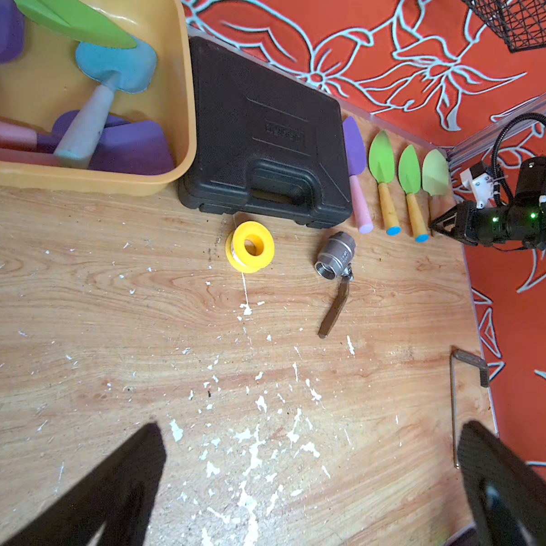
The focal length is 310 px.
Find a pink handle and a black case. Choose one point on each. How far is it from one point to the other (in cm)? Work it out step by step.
Pink handle: at (360, 196), depth ~ 51.6 cm
Black case: at (269, 165), depth ~ 37.7 cm
Gap in the image plane ~ 13.5 cm
Depth gap = 51.6 - 37.7 = 13.9 cm
Total distance = sqrt(gap in the image plane**2 + depth gap**2) = sqrt(13.5**2 + 13.9**2) = 19.4 cm
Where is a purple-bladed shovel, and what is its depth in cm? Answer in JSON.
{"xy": [356, 158], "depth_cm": 56.0}
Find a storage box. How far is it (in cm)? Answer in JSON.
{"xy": [29, 89], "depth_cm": 30.2}
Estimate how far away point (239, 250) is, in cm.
37.0
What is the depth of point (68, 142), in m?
0.274
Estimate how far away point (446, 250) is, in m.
0.680
